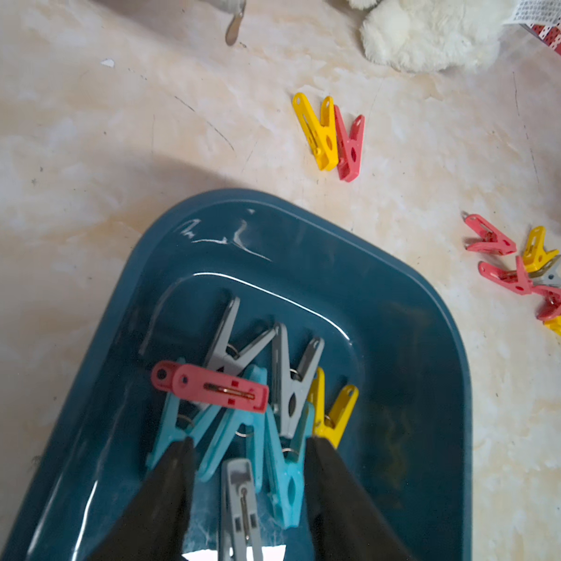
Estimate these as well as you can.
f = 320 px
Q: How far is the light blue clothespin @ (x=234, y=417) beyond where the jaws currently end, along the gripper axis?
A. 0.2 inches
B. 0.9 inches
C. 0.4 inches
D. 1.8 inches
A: D
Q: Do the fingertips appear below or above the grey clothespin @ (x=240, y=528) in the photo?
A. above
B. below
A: A
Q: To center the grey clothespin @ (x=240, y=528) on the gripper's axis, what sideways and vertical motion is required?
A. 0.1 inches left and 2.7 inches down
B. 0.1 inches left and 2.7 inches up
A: A
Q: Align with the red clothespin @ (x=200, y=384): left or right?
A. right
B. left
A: B
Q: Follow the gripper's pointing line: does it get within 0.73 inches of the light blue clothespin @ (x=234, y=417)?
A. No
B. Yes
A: A
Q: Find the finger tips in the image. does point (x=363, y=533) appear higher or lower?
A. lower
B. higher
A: A
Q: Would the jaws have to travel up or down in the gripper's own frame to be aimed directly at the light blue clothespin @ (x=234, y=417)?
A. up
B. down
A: B
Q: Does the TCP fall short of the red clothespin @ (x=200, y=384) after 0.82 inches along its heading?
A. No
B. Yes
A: B
